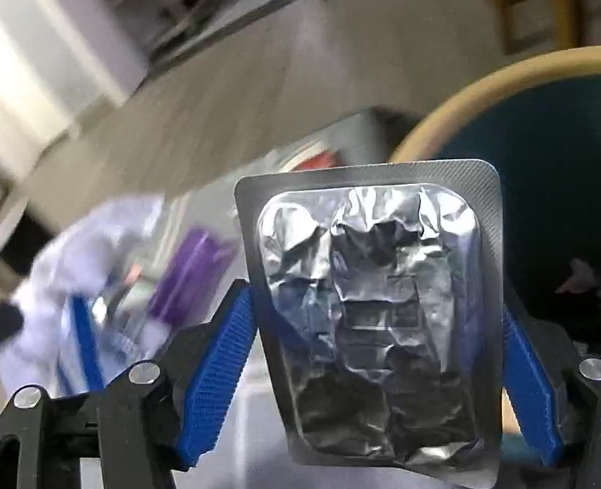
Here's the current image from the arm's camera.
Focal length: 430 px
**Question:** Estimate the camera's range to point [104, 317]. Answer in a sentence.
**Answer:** The camera is 31.0 cm from point [104, 317].

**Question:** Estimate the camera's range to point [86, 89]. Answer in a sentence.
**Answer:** The camera is 202.5 cm from point [86, 89].

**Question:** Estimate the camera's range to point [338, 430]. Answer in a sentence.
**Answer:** The camera is 10.9 cm from point [338, 430].

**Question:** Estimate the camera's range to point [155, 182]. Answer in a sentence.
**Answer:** The camera is 116.8 cm from point [155, 182].

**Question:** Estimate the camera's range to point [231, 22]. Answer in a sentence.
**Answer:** The camera is 190.5 cm from point [231, 22].

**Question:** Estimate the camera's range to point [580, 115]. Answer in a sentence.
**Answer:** The camera is 26.2 cm from point [580, 115].

